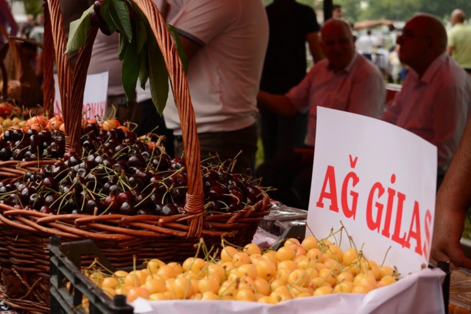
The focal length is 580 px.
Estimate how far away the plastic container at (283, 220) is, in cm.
166.5
